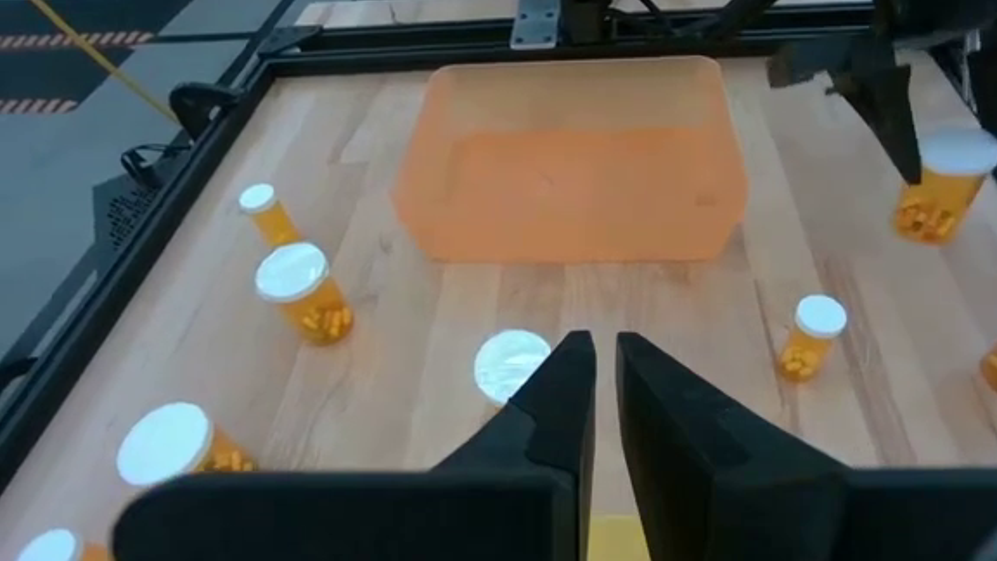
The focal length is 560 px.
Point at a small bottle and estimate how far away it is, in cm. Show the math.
Location: (295, 283)
Endpoints: (271, 255), (347, 331)
Size in pixels = sqrt((347 - 271)**2 + (331 - 255)**2) = 107 px
Actual size ~ 7.4 cm
Depth = focal length * actual size / size in pixels = 560 * 7.4 / 107 = 38.7 cm
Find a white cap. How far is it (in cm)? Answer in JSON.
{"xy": [167, 444], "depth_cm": 29.0}
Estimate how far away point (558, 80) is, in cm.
50.1
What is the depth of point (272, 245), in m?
0.448
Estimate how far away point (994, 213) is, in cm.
43.3
